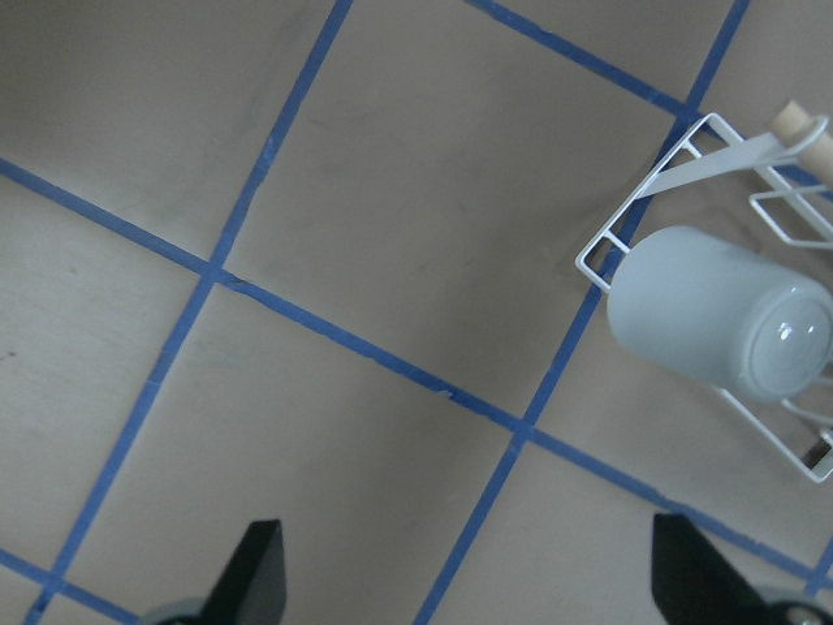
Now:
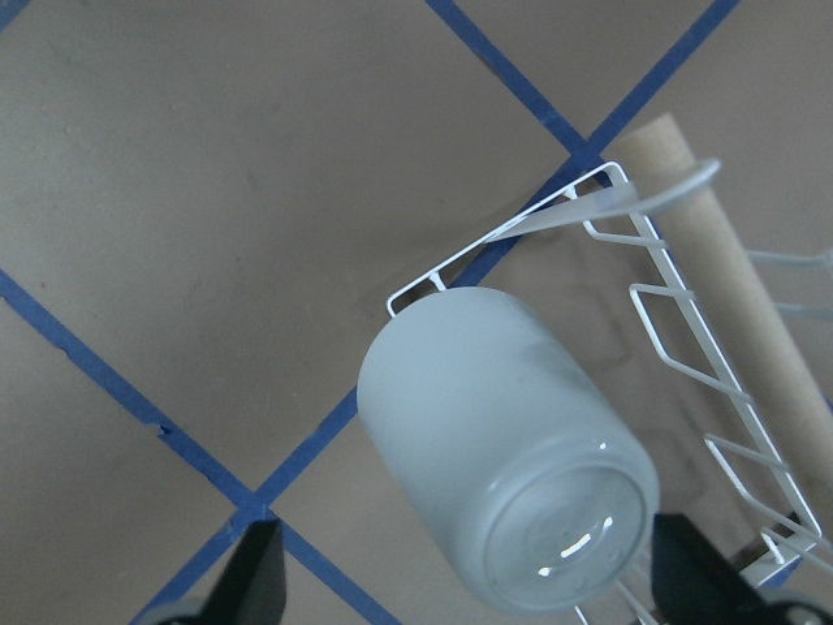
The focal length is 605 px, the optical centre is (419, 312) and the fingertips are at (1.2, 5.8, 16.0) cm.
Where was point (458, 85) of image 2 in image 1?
[583, 95]
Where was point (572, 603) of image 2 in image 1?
[797, 389]
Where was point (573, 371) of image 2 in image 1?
[756, 257]
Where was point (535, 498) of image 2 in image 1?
[770, 327]
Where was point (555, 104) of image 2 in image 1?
[654, 85]
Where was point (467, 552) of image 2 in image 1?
[739, 367]
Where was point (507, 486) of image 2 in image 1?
[753, 324]
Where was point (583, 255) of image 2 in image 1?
[706, 186]
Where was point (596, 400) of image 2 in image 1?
[780, 267]
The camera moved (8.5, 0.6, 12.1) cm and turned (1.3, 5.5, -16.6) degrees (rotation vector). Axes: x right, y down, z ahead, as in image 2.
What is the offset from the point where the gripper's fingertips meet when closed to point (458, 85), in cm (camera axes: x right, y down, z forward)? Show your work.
Match in image 1: (583, 95)
Lens distortion: small
Corrected for the turn = (583, 95) rotated by (-1.3, -5.5, 16.6) degrees = (573, 161)
Disparity in x = 573 - 458 = 115 px
Pixels from centre = 573 - 419 = 154 px
Depth = (focal length × move right - pixels from centre × move ahead) / disparity = (605 × 8.5 - 154 × 12.1) / 115 = (5142.5 - 1863.4) / 115 = 3279.1 / 115 = 28.5 cm
Right of the camera = (x - centre x) × depth / focal length = (458 - 419) × 28.5 / 605 = 1.8 cm
Down from the camera = (y - centre y) × depth / focal length = (85 - 312) × 28.5 / 605 = -10.7 cm
Offset = (right, down, depth) - fingertips = (1.8, -10.7, 28.5) - (1.2, 5.8, 16.0) = (0.6, -16.5, 12.5) cm
Between the fingers? no
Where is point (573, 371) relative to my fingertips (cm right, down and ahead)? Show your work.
Match in image 1: (756, 257)
Lens distortion: small
Corrected for the turn = (756, 257) rotated by (-1.3, -5.5, 16.6) degrees = (684, 359)
Disparity in x = 684 - 573 = 111 px
Pixels from centre = 684 - 419 = 265 px
Depth = (focal length × move right - pixels from centre × move ahead) / disparity = (605 × 8.5 - 265 × 12.1) / 111 = (5142.5 - 3206.5) / 111 = 1936 / 111 = 17.4 cm
Right of the camera = (x - centre x) × depth / focal length = (573 - 419) × 17.4 / 605 = 4.4 cm
Down from the camera = (y - centre y) × depth / focal length = (371 - 312) × 17.4 / 605 = 1.7 cm
Offset = (right, down, depth) - fingertips = (4.4, 1.7, 17.4) - (1.2, 5.8, 16.0) = (3.2, -4.1, 1.4) cm
Between the fingers? no
